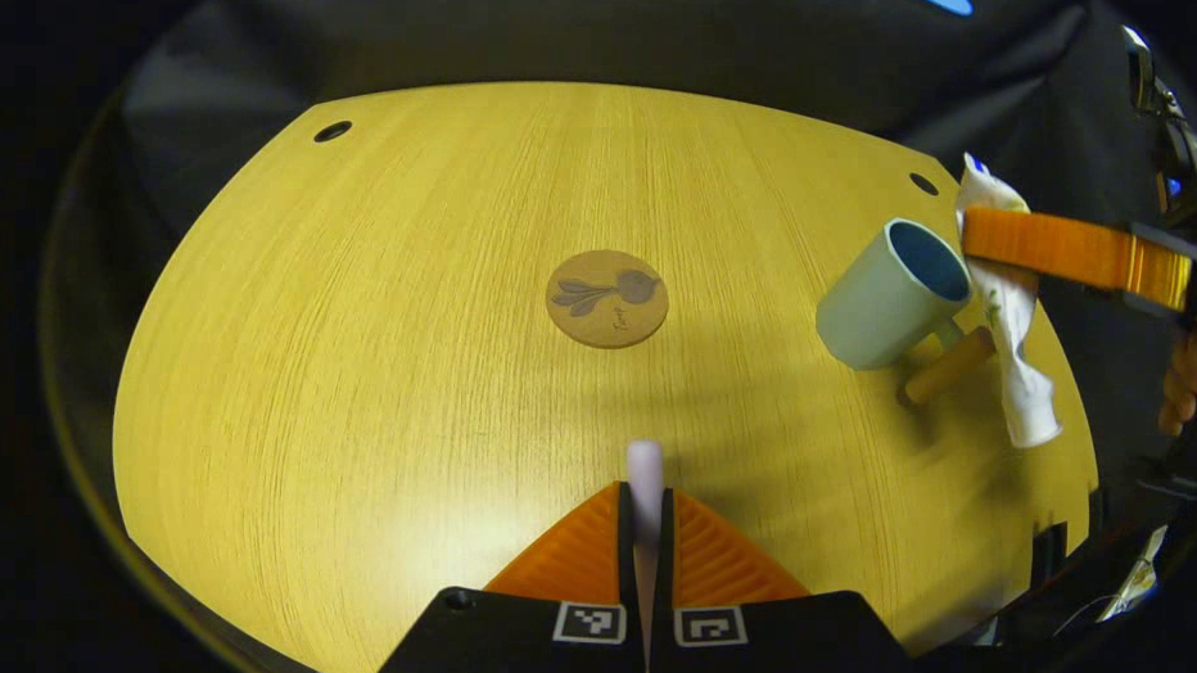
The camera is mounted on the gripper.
Question: How much jaw opening does the round cork coaster require?
Answer: 8.0cm

Question: I need the actual distance from the wooden handle at [929, 382] to the round cork coaster at [604, 294], not the on-screen one.
Answer: 22.3cm

Question: i need the depth for the wooden handle at [929, 382]
Answer: 21.7cm

